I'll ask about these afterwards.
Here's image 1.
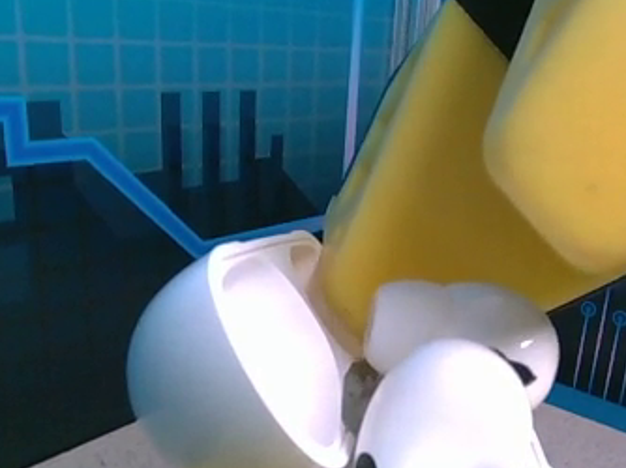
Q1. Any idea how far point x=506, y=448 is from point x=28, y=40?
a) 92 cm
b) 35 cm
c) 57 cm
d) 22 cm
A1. c

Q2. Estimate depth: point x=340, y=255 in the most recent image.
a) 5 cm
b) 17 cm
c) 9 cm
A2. c

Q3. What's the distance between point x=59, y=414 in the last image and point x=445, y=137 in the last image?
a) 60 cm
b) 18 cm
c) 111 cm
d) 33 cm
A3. a

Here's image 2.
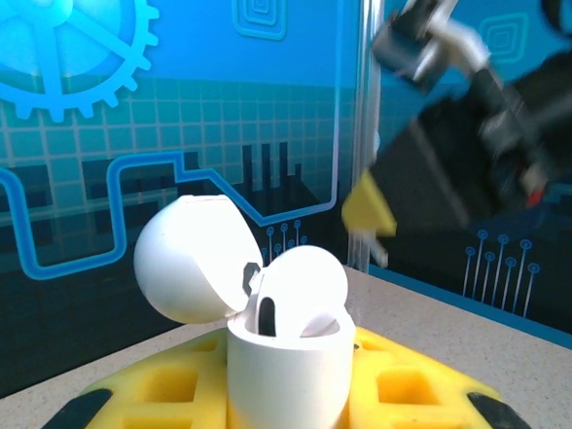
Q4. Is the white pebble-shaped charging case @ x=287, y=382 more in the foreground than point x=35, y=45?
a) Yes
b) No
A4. a

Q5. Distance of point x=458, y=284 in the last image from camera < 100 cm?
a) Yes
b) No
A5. a

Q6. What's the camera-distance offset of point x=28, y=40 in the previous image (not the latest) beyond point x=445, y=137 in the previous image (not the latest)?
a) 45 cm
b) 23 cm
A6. a

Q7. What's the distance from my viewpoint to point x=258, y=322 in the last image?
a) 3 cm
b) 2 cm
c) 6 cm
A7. c

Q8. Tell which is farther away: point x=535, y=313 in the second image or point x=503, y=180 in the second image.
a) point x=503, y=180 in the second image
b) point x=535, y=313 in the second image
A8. b

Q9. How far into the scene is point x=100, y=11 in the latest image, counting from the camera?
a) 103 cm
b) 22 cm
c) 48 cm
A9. c

